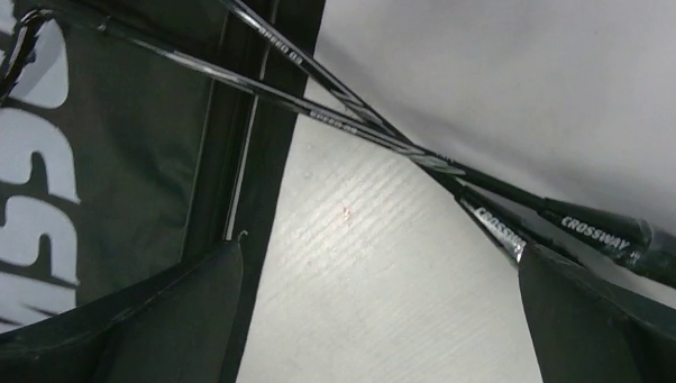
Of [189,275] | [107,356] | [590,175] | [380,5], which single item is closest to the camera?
[107,356]

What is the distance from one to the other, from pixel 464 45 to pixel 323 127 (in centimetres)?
6.9

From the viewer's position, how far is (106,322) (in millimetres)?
88

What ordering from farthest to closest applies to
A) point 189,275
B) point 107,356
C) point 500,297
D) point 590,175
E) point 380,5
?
point 500,297 → point 590,175 → point 380,5 → point 189,275 → point 107,356

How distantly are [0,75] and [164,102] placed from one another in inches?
2.53

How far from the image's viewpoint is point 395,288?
0.248 meters

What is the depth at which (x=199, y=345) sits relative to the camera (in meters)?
0.119

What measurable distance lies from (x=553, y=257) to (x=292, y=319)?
16.5cm

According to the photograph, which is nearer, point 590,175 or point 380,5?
point 380,5

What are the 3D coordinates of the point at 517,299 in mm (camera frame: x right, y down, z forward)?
(95, 57, 248)

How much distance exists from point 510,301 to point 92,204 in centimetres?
20.8

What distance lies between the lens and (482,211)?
0.692ft

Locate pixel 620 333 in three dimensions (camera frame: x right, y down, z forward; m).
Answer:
(0.050, 0.025, 0.081)

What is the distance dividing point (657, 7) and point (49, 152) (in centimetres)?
26.5

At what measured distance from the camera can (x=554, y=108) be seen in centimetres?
20.8

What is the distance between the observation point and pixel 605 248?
0.200 m

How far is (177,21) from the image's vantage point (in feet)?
0.653

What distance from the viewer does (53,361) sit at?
0.069 meters

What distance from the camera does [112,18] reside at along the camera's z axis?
0.198m

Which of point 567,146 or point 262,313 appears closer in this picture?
point 567,146

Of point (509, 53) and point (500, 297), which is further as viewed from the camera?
point (500, 297)

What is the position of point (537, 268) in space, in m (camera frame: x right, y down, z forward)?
(0.054, 0.021, 0.126)

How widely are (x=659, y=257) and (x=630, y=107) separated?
0.222 feet
